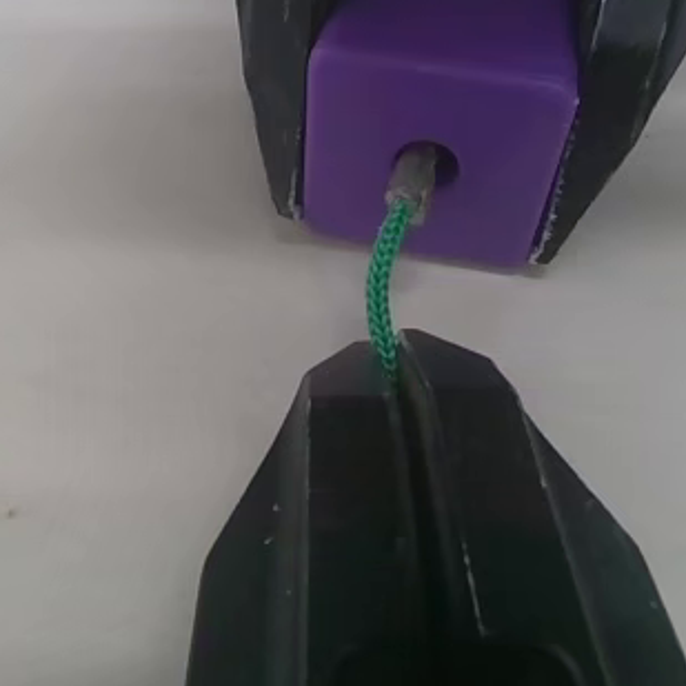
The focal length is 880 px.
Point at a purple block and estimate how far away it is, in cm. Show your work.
Location: (447, 45)
Edge pixels: (309, 79), (572, 117)
Apparent span = √((572 − 309)² + (117 − 79)²) = 266 px
Actual span ≈ 2.9 cm
Distance from the camera = focal length × actual span ÷ apparent span = 880 × 2.9 ÷ 266 = 9.6 cm
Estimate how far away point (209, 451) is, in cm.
9.8
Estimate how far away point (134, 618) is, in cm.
8.7
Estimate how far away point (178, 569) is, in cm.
9.0
